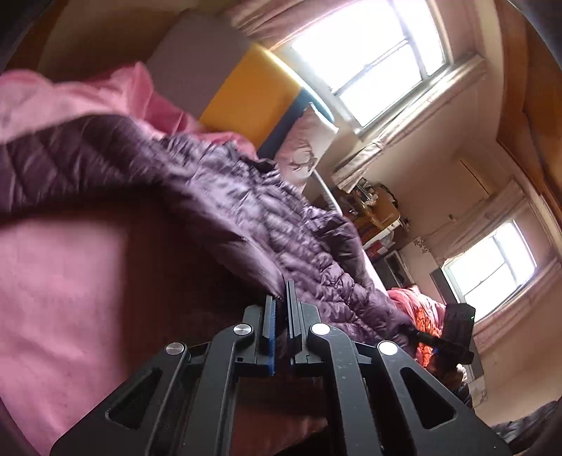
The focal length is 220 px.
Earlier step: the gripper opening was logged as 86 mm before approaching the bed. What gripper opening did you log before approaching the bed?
The gripper opening was logged as 86 mm.

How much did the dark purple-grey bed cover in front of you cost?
Can't tell from the photo.

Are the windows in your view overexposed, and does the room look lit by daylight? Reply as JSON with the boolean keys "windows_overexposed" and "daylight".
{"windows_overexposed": true, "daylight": true}

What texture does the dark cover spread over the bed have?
Quilted, with stitched lines.

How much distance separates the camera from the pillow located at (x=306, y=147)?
112.8 centimeters.

